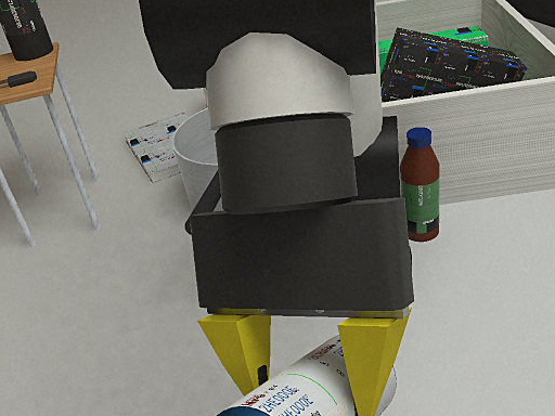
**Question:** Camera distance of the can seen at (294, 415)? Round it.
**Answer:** Estimated at 29 cm.

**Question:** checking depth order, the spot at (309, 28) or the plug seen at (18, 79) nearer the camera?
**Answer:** Looks like the spot at (309, 28).

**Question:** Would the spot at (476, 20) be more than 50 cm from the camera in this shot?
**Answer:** Yes

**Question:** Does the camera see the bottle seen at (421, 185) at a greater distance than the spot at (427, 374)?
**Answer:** Yes

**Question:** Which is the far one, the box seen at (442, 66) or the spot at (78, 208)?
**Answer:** The spot at (78, 208) lies farther out.

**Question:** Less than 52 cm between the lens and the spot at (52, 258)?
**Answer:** No

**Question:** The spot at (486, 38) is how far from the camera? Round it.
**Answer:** It's 101 cm away.

